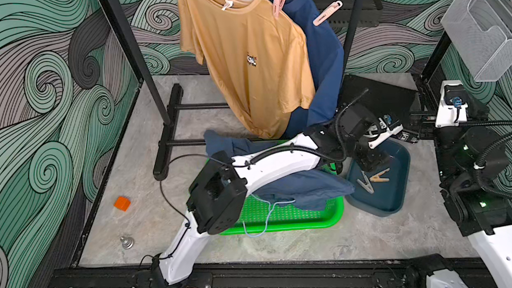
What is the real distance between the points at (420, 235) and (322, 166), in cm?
44.2
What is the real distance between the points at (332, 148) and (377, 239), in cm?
39.9
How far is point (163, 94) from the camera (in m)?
1.169
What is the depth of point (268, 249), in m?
0.813
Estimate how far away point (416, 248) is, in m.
0.817
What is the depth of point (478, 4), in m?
0.929
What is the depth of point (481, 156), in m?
0.460
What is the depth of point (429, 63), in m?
1.215
